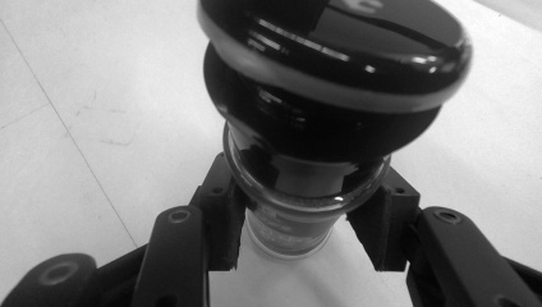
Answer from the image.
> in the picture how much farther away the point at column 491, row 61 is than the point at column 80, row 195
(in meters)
~0.044 metres
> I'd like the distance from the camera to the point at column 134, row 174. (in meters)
~0.152 metres
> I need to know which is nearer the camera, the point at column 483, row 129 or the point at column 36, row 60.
the point at column 483, row 129
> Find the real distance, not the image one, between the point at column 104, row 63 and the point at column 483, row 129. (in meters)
~0.250 metres
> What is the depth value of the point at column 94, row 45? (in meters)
~0.202 metres
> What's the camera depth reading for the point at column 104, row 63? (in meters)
~0.194 metres
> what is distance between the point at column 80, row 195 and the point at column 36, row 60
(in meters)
~0.119 metres
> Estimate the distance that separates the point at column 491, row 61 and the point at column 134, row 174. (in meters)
~0.242 metres
